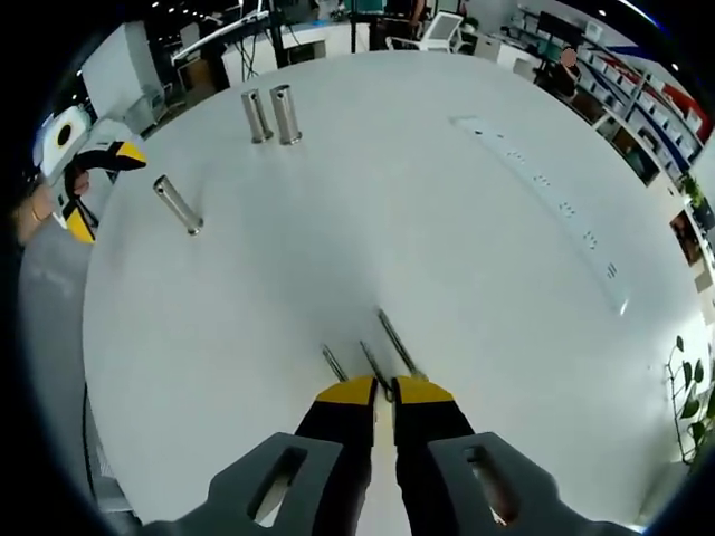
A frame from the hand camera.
**Question:** Does the camera see point (467, 152) at a greater distance than point (247, 289)?
(A) Yes
(B) No
**Answer:** A

**Question:** Please tell me the depth of point (194, 136) as seen from the camera.
(A) 24.4 centimetres
(B) 52.7 centimetres
(C) 11.3 centimetres
(D) 5.2 centimetres
**Answer:** A

**Question:** Tell me which of point (301, 179) and point (504, 335) is more distant from the lens.
(A) point (504, 335)
(B) point (301, 179)
**Answer:** B

**Question:** Answer this for the image: point (545, 415) closer to the camera than point (363, 173)?
(A) Yes
(B) No
**Answer:** A

**Question:** Next, the distance between point (247, 289) and point (467, 152).
(A) 51.0 centimetres
(B) 23.6 centimetres
(C) 238.8 centimetres
(D) 110.4 centimetres
**Answer:** B

